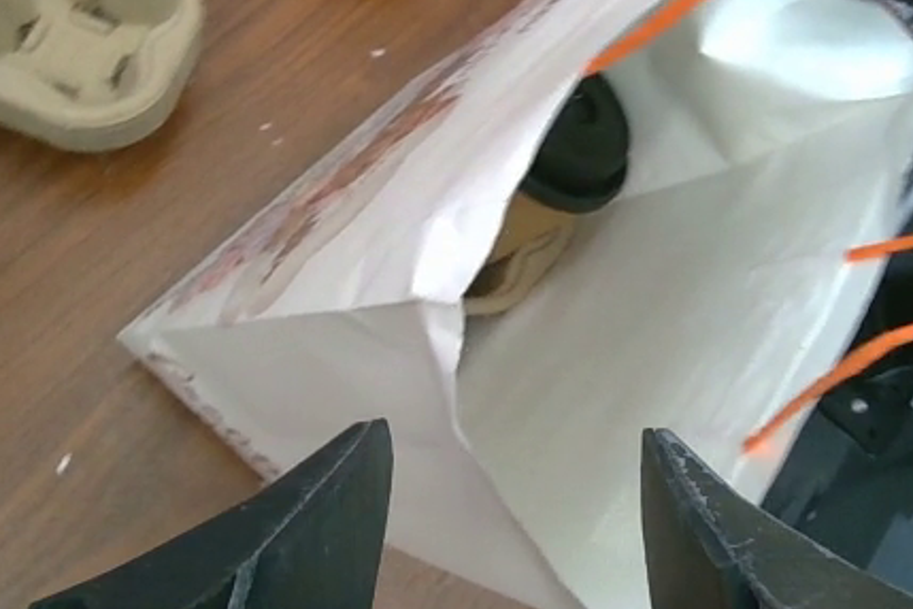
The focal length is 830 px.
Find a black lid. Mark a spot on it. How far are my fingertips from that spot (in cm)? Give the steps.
Where the fingertips would meet: at (512, 436), depth: about 14.8 cm
Black lid: at (575, 175), depth: about 35.0 cm
Ahead = object depth - fingertip depth = 35.0 - 14.8 = 20.2 cm
Right of the fingertips: about 1.5 cm
Down from the fingertips: about -7.6 cm
Total distance = sqrt(ahead^2 + right^2 + down^2) = sqrt(20.2^2 + 1.5^2 + (-7.6)^2) = 21.6 cm
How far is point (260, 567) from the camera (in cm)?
8.2
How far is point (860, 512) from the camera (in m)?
0.53
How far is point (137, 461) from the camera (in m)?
0.39
